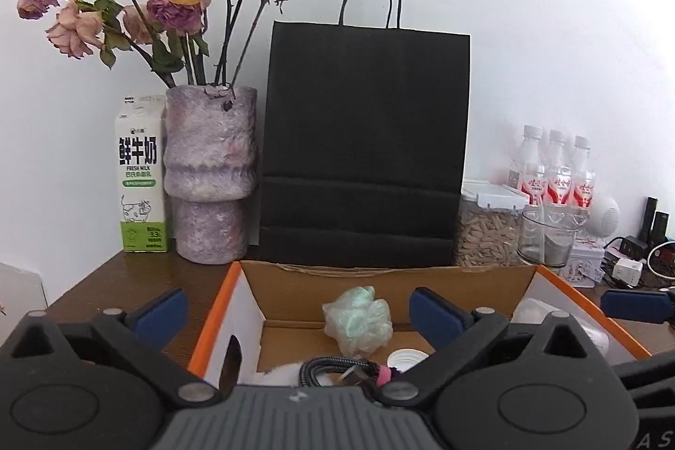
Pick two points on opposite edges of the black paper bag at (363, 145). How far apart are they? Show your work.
Physical size: about 25.3 cm
Edge pixels: (263, 138), (465, 154)
Size in pixels = sqrt((465 - 263)^2 + (154 - 138)^2) = 203 px
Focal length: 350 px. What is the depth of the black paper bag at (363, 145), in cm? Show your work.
Distance from the camera = focal length * physical size / size in pixels = 350 * 25.3 / 203 = 43.6 cm
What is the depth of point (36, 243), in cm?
63.5
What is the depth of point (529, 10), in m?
0.435
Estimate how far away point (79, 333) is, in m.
0.079
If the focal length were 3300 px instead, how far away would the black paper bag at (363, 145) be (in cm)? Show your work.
Distance from the camera = focal length * physical size / size in pixels = 3300 * 25.3 / 203 = 411.3 cm
